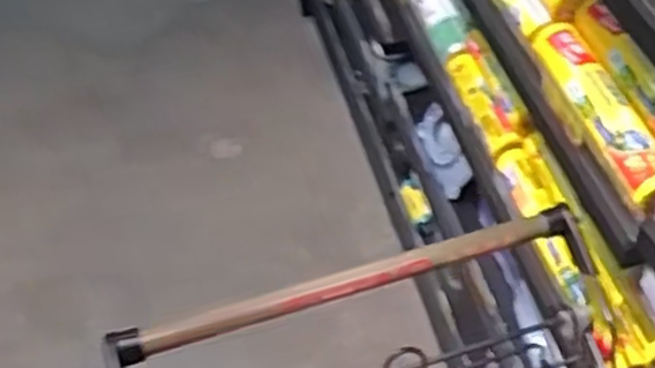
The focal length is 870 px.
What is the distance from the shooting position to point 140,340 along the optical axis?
2.689 feet

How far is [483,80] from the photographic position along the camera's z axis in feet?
3.981

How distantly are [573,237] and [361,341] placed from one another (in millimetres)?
997

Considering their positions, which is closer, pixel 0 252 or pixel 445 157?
pixel 445 157

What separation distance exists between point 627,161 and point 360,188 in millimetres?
1393

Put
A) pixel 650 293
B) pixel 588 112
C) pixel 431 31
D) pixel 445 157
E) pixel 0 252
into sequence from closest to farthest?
pixel 650 293, pixel 588 112, pixel 431 31, pixel 445 157, pixel 0 252

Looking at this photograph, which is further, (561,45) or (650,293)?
(561,45)

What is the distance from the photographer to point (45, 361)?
6.055 ft

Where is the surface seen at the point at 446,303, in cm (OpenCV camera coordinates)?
(23.2, 23.2, 168.7)

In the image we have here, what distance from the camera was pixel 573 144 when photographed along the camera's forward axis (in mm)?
845

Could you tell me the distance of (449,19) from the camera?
132.8 centimetres

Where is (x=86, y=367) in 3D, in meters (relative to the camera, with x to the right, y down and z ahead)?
(-0.457, 0.353, 1.815)

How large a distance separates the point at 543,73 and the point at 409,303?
914 millimetres

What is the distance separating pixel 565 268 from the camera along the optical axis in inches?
40.36

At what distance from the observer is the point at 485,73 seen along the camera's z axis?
47.79 inches

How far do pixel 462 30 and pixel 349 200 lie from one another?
3.097ft

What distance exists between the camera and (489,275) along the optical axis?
133.3cm

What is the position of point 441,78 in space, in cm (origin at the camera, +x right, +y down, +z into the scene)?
(17.1, -15.8, 129.7)

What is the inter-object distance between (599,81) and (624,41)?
4.9 cm

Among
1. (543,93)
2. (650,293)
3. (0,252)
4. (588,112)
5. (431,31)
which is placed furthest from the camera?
(0,252)

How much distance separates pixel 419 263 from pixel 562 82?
0.809ft

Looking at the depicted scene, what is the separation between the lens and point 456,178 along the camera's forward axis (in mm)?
1475
